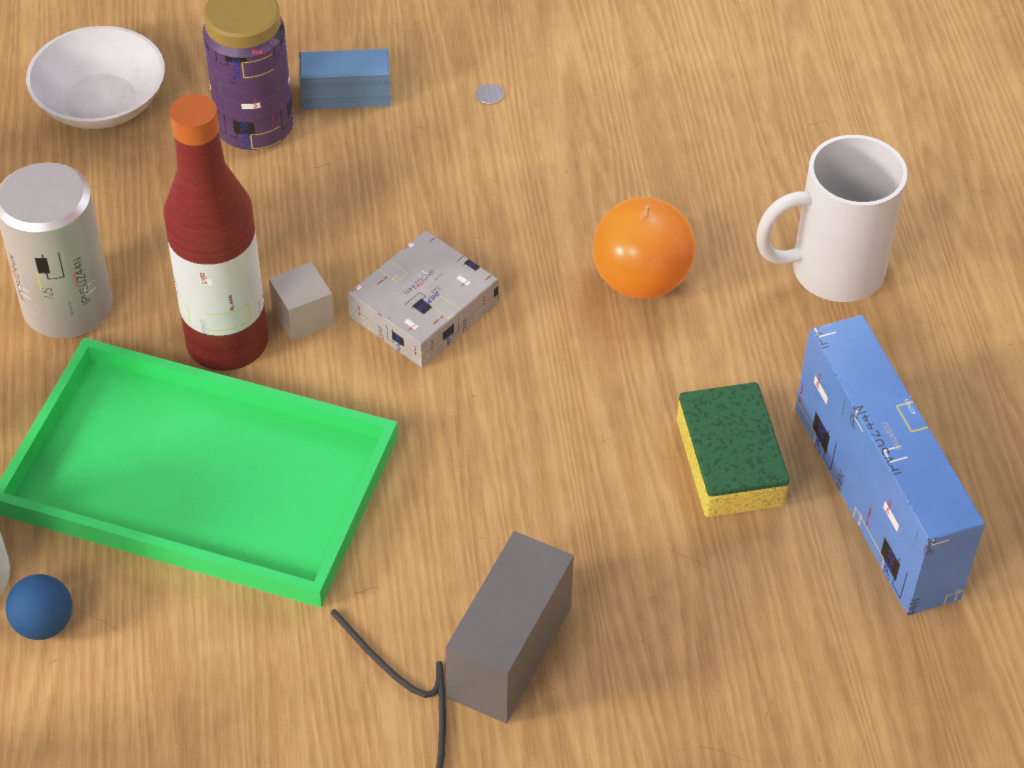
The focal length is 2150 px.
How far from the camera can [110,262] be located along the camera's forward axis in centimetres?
161.3

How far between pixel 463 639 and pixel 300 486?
0.671ft

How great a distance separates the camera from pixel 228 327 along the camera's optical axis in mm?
1513

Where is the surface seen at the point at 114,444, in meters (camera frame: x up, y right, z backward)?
(-0.042, -0.278, -1.504)

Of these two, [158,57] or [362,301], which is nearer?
[362,301]

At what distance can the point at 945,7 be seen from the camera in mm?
1798

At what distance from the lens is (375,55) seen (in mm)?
1702

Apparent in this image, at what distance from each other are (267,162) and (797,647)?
578mm

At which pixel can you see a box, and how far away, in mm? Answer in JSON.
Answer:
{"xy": [887, 465], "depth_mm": 1392}

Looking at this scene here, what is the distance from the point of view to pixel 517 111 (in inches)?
67.60

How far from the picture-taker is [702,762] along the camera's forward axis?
1357 mm

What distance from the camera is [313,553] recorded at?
144.9 cm

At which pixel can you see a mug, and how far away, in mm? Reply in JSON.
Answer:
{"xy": [840, 228], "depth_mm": 1536}

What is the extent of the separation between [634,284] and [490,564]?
0.804 ft

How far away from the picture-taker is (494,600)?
4.453 ft

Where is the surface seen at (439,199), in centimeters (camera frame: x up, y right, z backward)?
(14.2, -5.6, -165.7)

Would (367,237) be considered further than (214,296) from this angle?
Yes

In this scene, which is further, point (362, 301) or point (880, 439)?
point (362, 301)

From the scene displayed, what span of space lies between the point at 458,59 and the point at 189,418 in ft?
1.362
